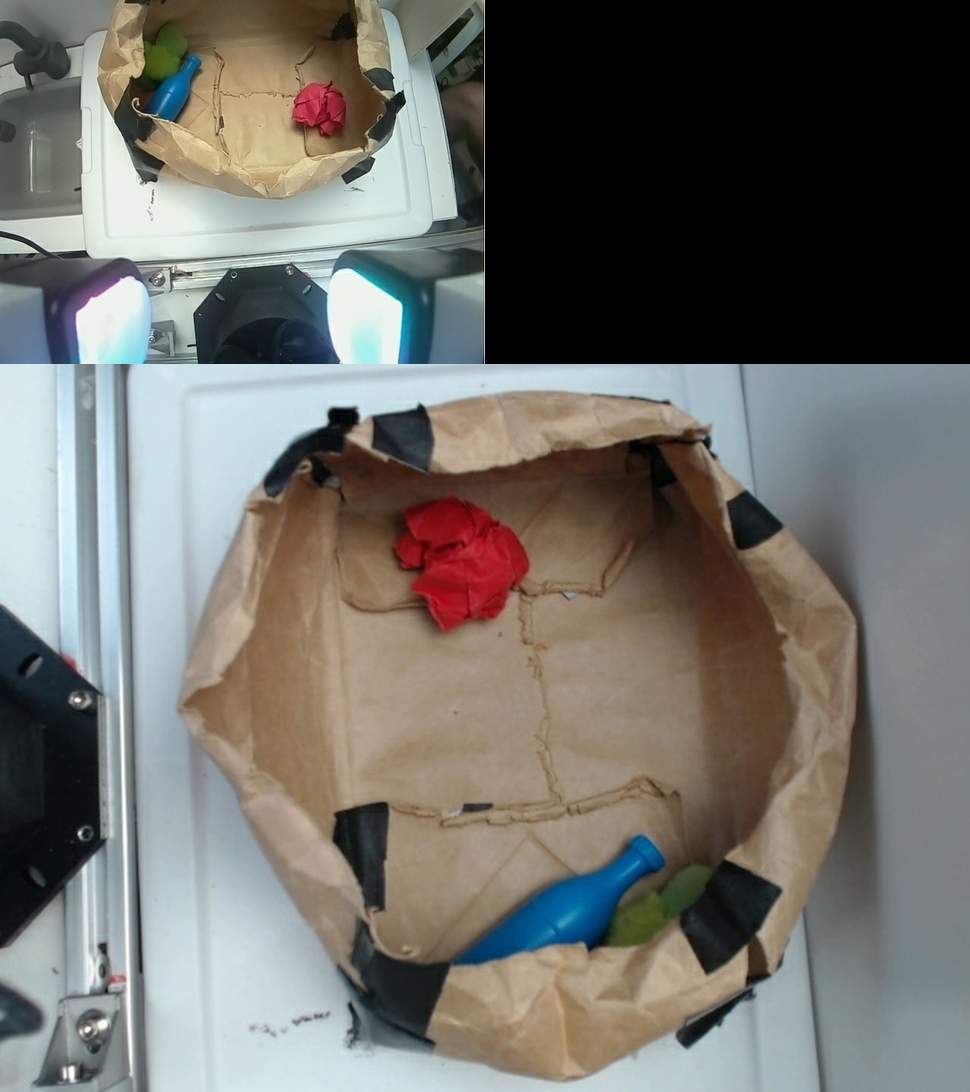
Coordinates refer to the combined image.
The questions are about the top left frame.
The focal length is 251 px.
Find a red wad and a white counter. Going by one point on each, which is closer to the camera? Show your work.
Red wad: at (320, 106), depth ≈ 24.8 cm
White counter: at (251, 220), depth ≈ 28.7 cm
Comparison: 24.8 < 28.7
Closer: red wad
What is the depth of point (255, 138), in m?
0.295
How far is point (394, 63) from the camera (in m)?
0.300
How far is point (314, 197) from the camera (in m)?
0.287
